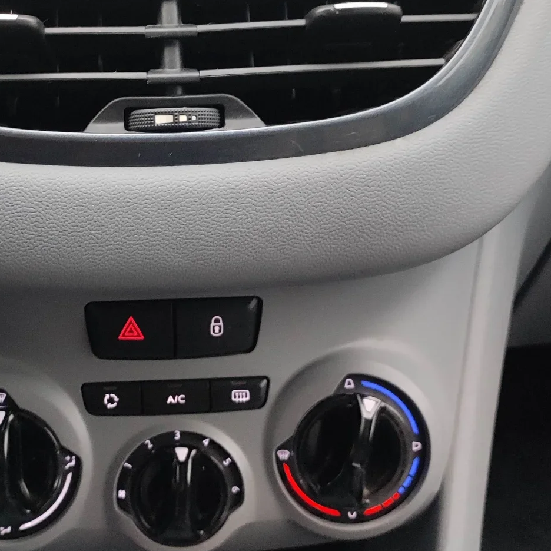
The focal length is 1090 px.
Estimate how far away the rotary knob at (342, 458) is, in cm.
39.9
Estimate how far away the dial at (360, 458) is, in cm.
39.9
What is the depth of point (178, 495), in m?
0.387
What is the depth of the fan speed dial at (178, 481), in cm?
39.8
